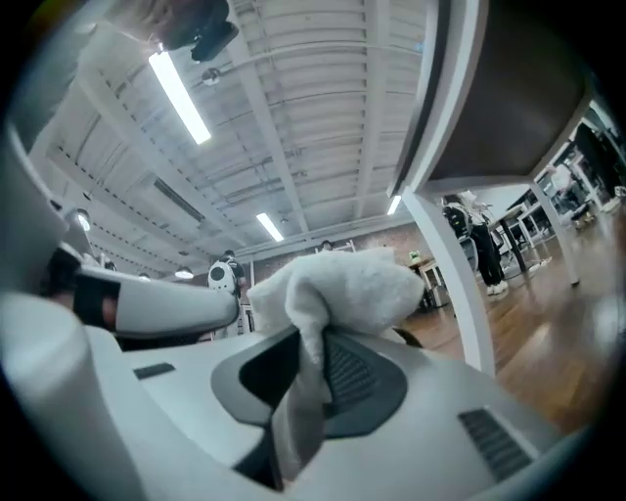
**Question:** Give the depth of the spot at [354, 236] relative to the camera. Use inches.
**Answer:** Its depth is about 173.8 in.

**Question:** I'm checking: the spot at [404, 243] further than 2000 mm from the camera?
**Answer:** yes

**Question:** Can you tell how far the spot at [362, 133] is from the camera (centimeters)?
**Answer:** The camera is 215.5 cm from the spot at [362, 133].

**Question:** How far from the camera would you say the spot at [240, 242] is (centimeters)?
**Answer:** Roughly 391.5 cm.

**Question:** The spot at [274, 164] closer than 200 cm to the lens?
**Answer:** no

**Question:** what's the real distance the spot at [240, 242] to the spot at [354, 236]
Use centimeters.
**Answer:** Best guess: 336.7 cm.

